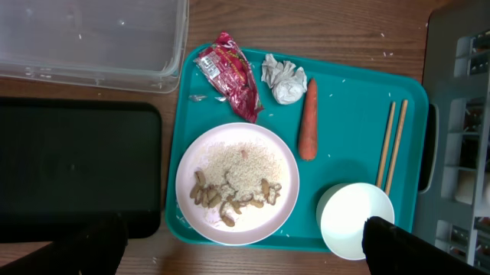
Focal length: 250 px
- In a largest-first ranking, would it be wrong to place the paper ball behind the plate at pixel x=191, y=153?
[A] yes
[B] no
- B
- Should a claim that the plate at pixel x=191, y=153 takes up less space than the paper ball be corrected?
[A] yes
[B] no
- A
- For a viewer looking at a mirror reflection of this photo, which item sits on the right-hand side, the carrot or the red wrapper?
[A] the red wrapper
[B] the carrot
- A
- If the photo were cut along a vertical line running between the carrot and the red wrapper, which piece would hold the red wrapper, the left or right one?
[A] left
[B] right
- A
